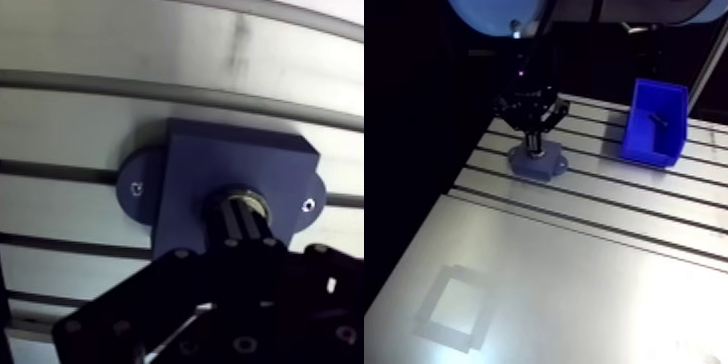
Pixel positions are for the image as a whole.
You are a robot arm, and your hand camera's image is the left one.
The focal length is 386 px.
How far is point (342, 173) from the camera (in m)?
0.21
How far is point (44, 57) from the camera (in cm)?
17.3
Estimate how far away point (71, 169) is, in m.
0.21
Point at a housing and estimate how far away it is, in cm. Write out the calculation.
Position in the image: (193, 179)
Opposite edges: (116, 193), (317, 173)
Size in the image = sqrt((317 - 116)^2 + (193 - 173)^2) = 202 px
Actual size: about 10.3 cm
Depth = focal length * actual size / size in the image = 386 * 10.3 / 202 = 19.7 cm
